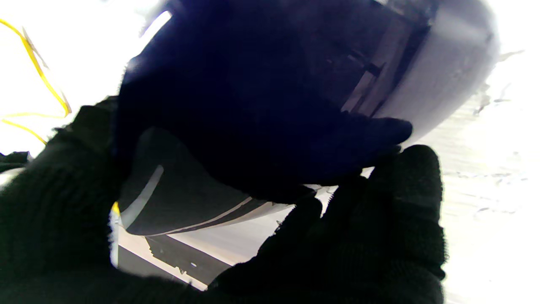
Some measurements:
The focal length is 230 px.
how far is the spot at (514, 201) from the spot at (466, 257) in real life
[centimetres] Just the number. 8.2
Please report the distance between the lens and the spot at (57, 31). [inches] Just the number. 6.9
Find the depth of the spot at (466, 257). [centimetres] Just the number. 19.3
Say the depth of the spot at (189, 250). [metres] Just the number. 0.493
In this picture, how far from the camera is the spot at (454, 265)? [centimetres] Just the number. 20.6
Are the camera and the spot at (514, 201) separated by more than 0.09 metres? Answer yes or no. yes
